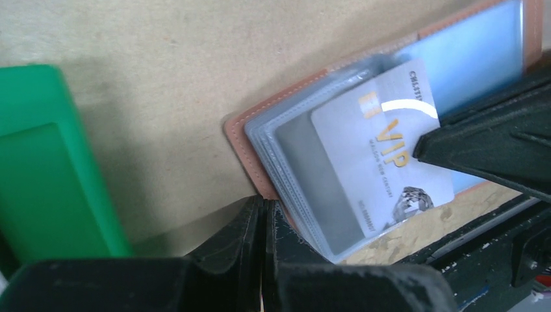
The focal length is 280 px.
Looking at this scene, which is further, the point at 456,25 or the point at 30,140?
the point at 456,25

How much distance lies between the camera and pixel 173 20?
0.110 metres

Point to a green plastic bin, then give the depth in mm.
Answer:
(45,175), 76 mm

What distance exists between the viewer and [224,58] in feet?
0.400

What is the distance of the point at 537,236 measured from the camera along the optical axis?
11.62 inches

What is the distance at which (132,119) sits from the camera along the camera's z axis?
0.115 meters

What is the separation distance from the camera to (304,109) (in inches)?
4.86

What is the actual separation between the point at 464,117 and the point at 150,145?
0.470ft

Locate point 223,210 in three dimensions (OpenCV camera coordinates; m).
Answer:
(-0.030, 0.027, 0.145)

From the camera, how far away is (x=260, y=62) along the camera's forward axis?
0.422 feet

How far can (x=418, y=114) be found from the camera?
0.131m

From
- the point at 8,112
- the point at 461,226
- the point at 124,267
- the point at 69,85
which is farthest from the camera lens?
the point at 461,226

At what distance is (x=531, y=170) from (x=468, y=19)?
0.242 ft

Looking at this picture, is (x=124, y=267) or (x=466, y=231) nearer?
(x=124, y=267)

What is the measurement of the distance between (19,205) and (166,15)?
0.264ft

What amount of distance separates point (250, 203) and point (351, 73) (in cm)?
7.6

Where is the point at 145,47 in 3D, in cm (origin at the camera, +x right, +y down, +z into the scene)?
(-5.3, -4.3, 10.9)

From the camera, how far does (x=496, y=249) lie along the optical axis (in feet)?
0.921
